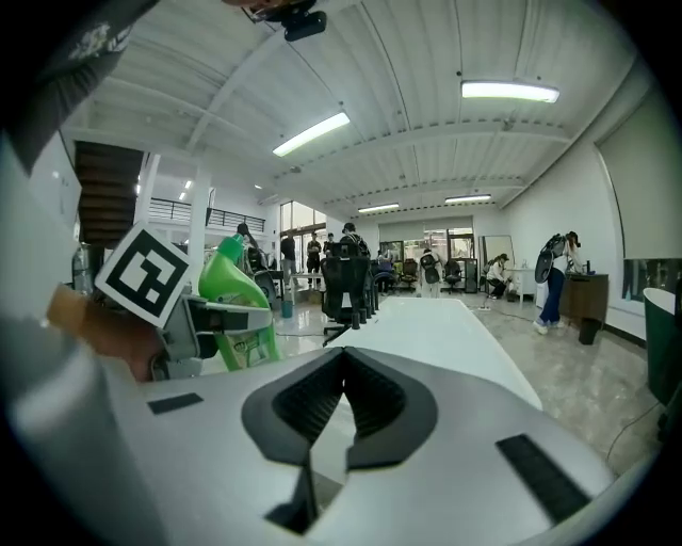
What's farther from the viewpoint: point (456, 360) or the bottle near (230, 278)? point (456, 360)
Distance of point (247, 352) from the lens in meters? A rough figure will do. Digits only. 0.2
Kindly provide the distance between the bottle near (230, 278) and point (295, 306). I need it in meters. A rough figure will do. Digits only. 3.7
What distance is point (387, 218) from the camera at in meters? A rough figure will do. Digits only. 5.0
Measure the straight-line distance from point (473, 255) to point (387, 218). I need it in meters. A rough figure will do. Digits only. 2.9
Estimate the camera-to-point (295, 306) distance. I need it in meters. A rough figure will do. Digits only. 3.7
